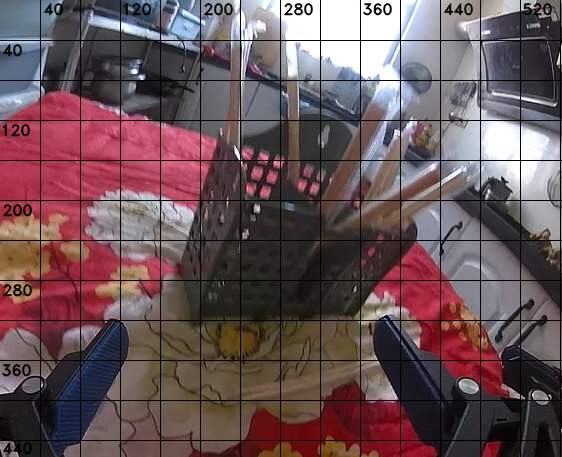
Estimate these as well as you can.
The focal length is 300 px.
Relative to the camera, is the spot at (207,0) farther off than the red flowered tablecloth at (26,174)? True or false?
True
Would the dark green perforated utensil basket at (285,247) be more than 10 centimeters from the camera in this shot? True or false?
True
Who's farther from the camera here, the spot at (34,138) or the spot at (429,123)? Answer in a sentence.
I think the spot at (429,123).
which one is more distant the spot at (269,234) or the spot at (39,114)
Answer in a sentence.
The farther one is the spot at (39,114).
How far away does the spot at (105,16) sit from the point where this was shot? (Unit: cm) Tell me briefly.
Close to 67.3 centimeters.
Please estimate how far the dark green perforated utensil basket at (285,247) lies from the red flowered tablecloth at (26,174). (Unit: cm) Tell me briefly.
Approximately 27.7 centimeters.
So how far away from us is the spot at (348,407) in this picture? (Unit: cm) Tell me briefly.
Close to 19.6 centimeters.
